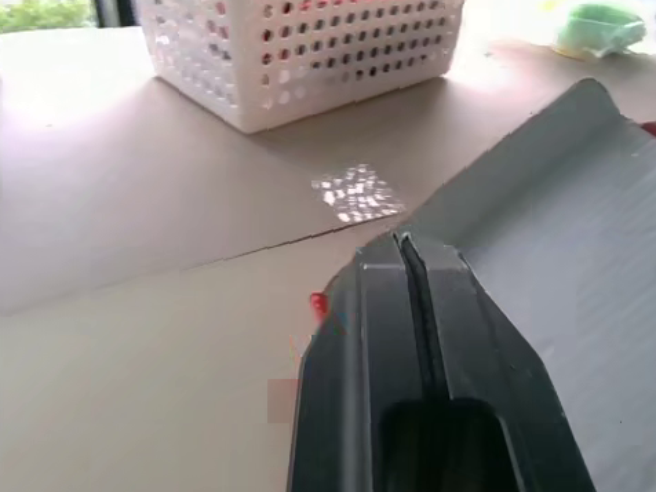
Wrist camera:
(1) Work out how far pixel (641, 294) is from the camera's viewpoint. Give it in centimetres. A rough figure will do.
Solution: The camera is 16 centimetres from pixel (641, 294).
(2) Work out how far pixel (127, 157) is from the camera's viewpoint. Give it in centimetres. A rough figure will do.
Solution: The camera is 32 centimetres from pixel (127, 157).
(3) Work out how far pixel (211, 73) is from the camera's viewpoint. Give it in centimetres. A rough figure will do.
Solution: The camera is 34 centimetres from pixel (211, 73).
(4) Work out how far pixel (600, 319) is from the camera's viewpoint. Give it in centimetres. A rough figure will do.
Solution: The camera is 17 centimetres from pixel (600, 319).
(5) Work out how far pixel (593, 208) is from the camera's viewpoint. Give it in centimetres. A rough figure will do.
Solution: The camera is 19 centimetres from pixel (593, 208).
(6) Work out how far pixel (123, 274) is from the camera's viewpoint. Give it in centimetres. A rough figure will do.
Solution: The camera is 24 centimetres from pixel (123, 274).
